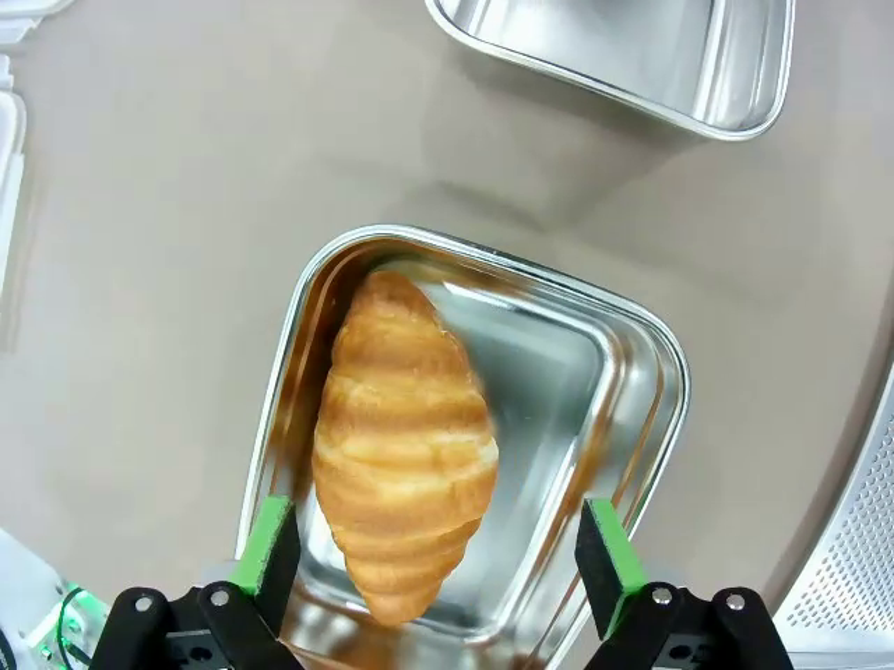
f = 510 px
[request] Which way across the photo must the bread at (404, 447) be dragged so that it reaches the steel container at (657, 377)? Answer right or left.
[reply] right
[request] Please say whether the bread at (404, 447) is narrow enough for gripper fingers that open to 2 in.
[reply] no
